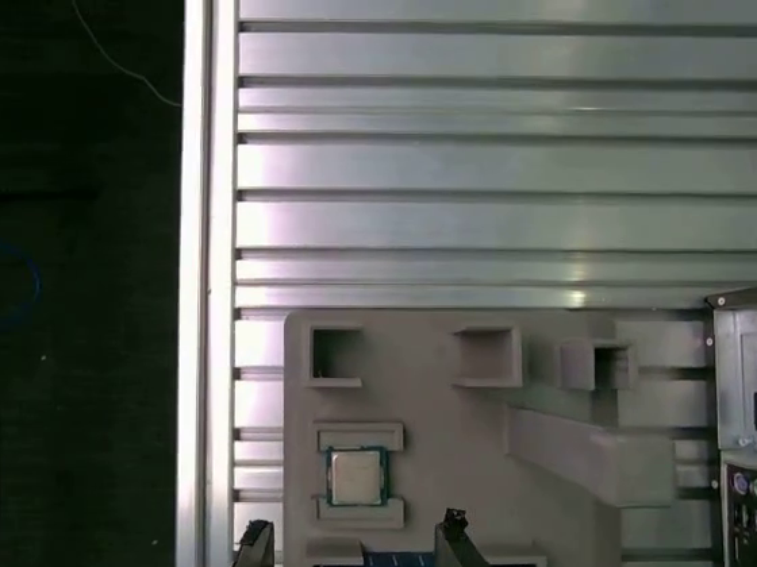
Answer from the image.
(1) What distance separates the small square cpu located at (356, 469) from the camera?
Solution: 33.2 cm.
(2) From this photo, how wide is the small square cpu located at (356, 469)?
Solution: 3.7 cm.
